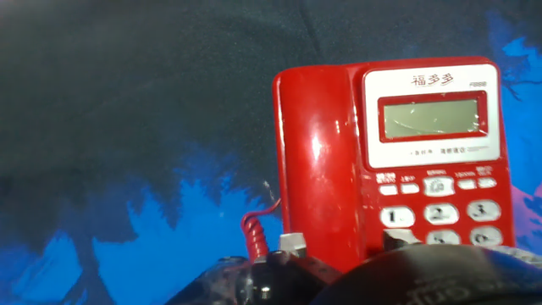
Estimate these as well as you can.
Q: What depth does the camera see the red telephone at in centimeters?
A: 26.8 cm.
